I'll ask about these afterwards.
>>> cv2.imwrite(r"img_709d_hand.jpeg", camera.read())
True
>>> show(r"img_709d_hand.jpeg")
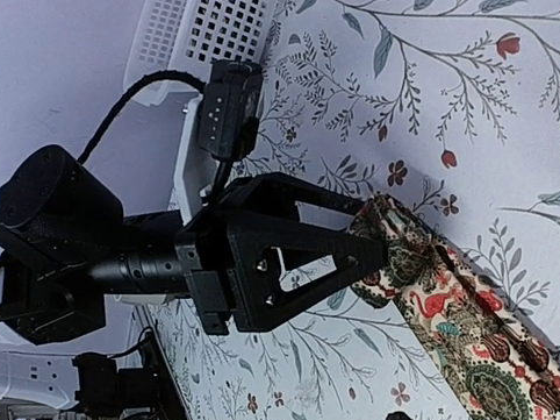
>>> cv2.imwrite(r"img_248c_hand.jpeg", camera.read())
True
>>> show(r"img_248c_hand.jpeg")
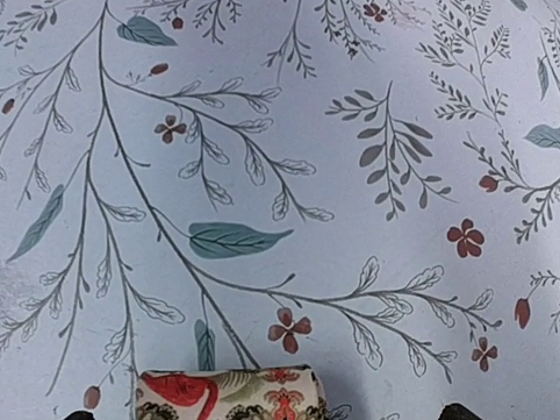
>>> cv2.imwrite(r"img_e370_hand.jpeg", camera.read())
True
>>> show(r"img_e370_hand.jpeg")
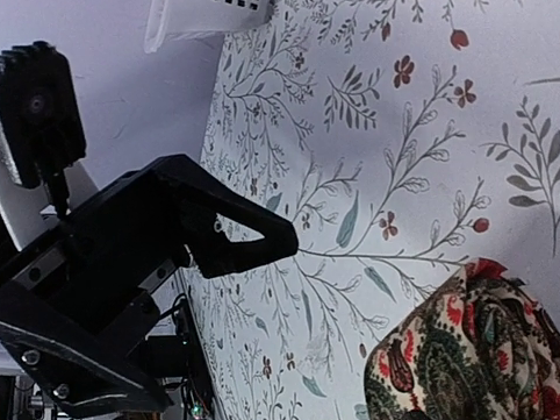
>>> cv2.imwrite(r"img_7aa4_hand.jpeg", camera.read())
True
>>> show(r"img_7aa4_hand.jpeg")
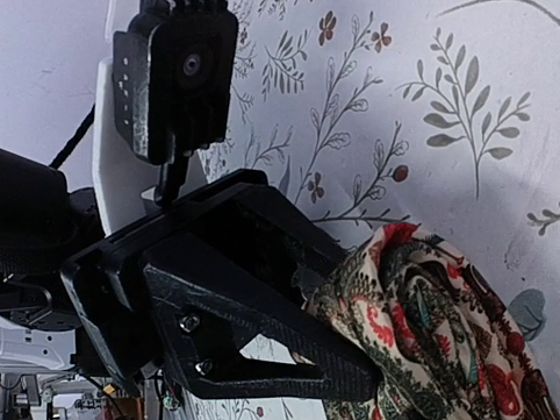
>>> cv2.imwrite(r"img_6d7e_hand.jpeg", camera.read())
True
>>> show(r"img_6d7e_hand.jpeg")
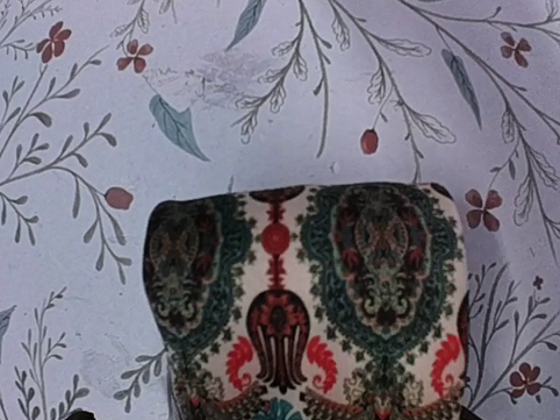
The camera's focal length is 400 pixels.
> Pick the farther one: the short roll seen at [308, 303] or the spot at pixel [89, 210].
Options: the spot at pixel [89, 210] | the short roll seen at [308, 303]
the spot at pixel [89, 210]
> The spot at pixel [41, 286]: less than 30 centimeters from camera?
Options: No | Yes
Yes
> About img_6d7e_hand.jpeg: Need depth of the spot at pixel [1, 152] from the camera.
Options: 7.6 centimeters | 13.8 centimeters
13.8 centimeters
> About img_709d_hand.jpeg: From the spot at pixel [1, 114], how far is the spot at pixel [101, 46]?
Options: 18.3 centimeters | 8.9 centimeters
18.3 centimeters
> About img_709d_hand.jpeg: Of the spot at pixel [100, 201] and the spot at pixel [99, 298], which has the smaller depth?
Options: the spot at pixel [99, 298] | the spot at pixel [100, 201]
the spot at pixel [100, 201]
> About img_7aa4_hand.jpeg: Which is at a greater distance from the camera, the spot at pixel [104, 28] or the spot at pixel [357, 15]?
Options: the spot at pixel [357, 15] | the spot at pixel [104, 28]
the spot at pixel [104, 28]
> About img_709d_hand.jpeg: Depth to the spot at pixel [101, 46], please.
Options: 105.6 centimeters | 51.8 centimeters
51.8 centimeters
